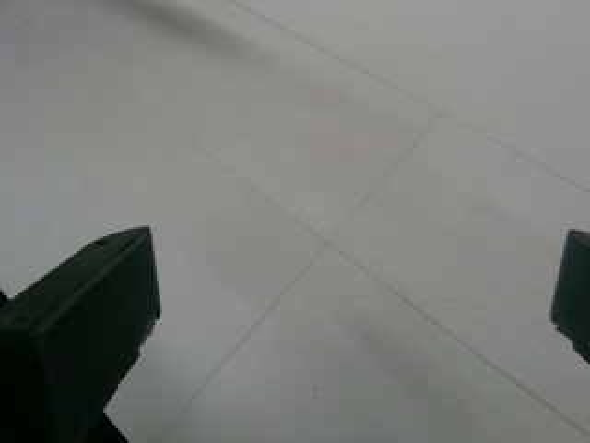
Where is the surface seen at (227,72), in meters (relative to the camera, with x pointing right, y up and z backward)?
(-0.038, 0.085, -0.233)

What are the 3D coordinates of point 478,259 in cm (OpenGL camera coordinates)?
(7.9, -1.6, -16.8)

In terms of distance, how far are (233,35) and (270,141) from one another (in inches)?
3.34

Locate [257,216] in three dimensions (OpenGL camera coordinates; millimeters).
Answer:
(-17, 2, -190)

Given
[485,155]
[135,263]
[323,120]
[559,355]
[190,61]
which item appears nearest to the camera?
[135,263]

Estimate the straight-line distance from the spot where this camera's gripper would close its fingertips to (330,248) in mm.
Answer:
67

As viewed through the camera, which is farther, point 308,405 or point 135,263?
point 308,405

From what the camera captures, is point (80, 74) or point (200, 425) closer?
point (200, 425)

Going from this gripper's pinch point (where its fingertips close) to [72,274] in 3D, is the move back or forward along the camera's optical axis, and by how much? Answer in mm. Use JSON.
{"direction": "back", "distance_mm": 39}

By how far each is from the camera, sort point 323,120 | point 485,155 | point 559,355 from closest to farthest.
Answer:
point 559,355 → point 485,155 → point 323,120

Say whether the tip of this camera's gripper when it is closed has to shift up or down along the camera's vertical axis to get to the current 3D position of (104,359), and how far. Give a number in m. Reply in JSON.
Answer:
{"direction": "down", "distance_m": 0.018}

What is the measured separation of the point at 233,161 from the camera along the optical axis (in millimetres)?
205

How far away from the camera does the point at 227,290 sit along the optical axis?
0.578 feet

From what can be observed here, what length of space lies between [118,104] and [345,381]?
191 millimetres

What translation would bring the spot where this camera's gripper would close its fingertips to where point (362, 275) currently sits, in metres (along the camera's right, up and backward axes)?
(0.014, -0.017, -0.060)

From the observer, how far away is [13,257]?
0.196 m

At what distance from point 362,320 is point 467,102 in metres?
0.127

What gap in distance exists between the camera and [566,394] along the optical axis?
14.3 centimetres

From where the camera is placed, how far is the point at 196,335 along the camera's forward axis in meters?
0.170

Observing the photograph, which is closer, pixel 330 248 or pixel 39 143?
pixel 330 248

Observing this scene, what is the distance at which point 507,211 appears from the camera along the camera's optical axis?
0.578ft

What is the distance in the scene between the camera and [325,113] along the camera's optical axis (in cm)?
21.2

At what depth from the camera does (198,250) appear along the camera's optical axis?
0.186m

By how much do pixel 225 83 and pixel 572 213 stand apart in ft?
0.617

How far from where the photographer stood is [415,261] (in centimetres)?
17.2

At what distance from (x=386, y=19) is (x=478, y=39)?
0.055 metres

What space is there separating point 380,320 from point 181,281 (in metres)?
0.088
